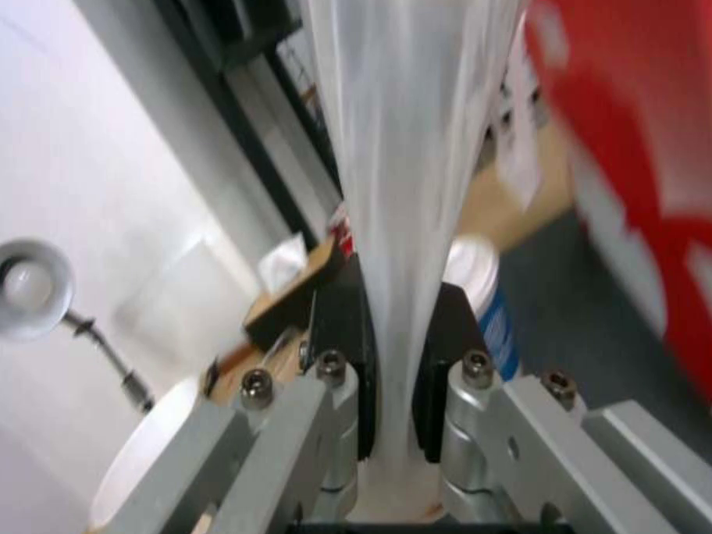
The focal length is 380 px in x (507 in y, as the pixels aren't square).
**farther from camera: point (545, 326) or point (108, 112)? Answer in a sentence.**
Between point (545, 326) and point (108, 112), the greater distance from the camera belongs to point (108, 112).

**farther from camera: point (585, 333) or point (167, 336)? Answer in a sentence.**
Between point (585, 333) and point (167, 336), the greater distance from the camera belongs to point (167, 336).

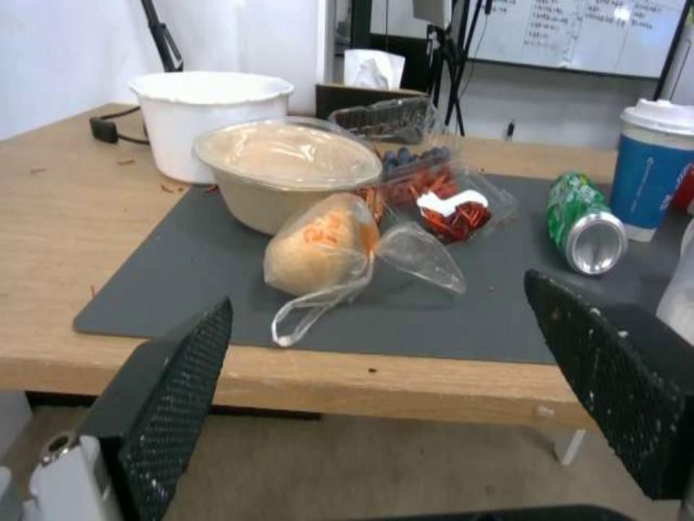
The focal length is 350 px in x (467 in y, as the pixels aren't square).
**farther from camera: point (335, 216) or point (195, 181)? Answer in a sentence.**
Between point (335, 216) and point (195, 181), the greater distance from the camera belongs to point (195, 181).

**farther from camera: point (311, 241) or point (483, 243)? Answer in a sentence.**
Between point (311, 241) and point (483, 243), the greater distance from the camera belongs to point (483, 243).

